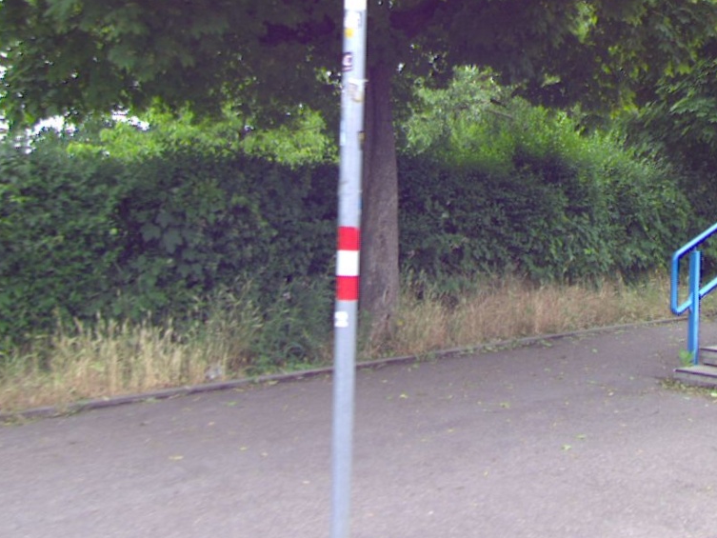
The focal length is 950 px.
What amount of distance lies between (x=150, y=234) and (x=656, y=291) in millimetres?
6276

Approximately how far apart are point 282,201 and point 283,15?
5.57ft

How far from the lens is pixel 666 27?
9.15 meters

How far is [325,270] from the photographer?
8.37 meters

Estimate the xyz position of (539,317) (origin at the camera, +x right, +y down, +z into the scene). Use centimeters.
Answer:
(186, 47, 981)

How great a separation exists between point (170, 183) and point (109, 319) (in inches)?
58.0

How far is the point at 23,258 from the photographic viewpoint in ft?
22.8

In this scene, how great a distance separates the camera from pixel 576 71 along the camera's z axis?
1022cm

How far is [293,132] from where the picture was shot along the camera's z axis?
14.1m

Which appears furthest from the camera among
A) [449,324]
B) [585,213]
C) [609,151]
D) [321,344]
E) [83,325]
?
[609,151]

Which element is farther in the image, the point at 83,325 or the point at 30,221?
the point at 83,325

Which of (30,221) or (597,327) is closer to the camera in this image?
(30,221)

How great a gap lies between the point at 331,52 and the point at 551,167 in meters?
4.18

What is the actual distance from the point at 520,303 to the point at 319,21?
368 cm

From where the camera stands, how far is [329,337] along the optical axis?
8.77 m

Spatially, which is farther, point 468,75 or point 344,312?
point 468,75

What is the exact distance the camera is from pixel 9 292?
6943 millimetres

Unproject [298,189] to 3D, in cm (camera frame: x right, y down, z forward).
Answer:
(-55, -71, 868)

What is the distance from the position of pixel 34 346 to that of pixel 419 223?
412 cm

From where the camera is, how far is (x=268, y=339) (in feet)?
25.3

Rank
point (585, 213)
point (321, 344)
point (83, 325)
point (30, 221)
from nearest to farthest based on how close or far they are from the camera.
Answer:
point (30, 221), point (83, 325), point (321, 344), point (585, 213)

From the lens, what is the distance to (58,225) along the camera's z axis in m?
7.15

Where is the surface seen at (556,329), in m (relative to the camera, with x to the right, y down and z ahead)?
(2.02, 0.59, 9.80)
